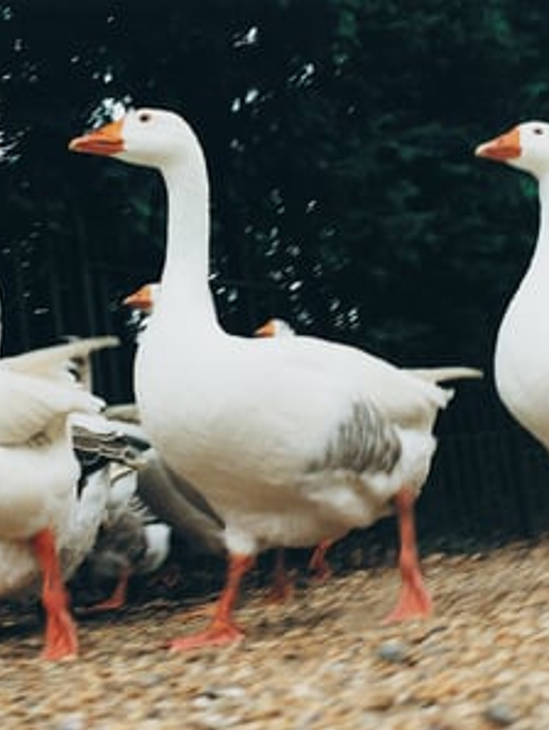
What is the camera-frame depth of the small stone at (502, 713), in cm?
287.5
